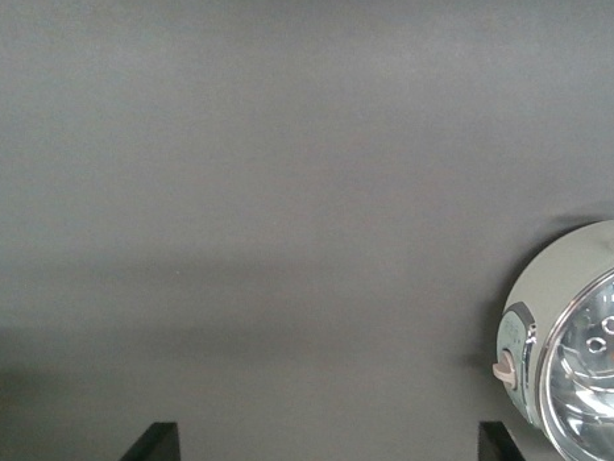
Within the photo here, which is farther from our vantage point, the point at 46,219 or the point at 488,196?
the point at 46,219

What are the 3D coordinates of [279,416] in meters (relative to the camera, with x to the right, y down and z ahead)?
(-0.032, 0.223, 0.600)

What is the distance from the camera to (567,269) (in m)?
0.46

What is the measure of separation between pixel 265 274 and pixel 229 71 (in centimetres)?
21.2

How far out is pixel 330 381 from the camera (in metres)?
0.58

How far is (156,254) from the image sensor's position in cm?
57.2

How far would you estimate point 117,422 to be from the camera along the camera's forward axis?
622 mm

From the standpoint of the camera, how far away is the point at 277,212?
54.9 cm

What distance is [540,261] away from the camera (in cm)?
50.8

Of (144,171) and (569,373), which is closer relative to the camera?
(569,373)

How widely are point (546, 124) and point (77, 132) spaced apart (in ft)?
1.58

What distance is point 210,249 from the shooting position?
0.56 meters

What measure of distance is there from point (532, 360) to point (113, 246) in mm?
449

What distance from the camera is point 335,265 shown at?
0.56 metres

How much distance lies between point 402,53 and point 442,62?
4.0cm

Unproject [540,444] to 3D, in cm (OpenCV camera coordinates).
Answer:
(28.2, 25.9, 57.7)

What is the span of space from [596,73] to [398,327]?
1.086ft

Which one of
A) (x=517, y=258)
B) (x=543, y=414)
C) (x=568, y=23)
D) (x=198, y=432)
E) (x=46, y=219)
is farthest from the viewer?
(x=198, y=432)

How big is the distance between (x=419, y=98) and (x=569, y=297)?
239mm

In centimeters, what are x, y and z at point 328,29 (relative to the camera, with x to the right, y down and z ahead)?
(2.2, -19.5, 50.6)

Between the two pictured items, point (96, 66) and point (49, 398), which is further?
point (49, 398)

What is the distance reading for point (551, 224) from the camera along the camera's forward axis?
1.713ft

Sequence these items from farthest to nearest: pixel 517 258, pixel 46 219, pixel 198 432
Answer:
1. pixel 198 432
2. pixel 46 219
3. pixel 517 258
